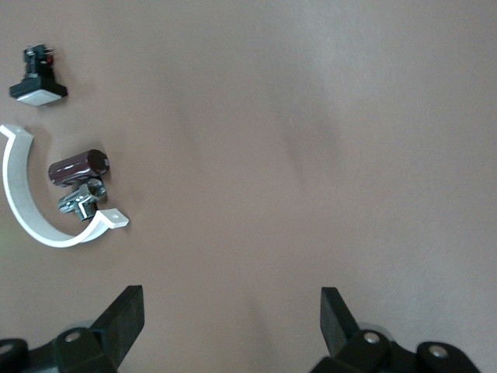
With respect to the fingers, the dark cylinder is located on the left.
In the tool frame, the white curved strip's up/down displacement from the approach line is 0.018 m up.
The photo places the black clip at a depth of 0.327 m.
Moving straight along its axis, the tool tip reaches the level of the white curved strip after 0.215 m.
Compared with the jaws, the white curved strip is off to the left.
